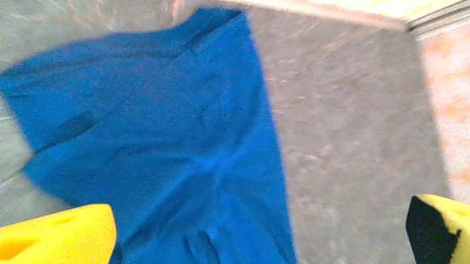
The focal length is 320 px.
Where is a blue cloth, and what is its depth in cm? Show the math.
Pixel: (150, 125)
Endpoints: (61, 197), (276, 140)
Apparent size = sqrt((276 - 61)^2 + (197 - 140)^2) = 222 px
True size: about 23.4 cm
Distance from the camera = focal length * true size / apparent size = 320 * 23.4 / 222 = 33.7 cm
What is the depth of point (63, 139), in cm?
27.8
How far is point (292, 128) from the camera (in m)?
0.440
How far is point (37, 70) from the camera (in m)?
0.279
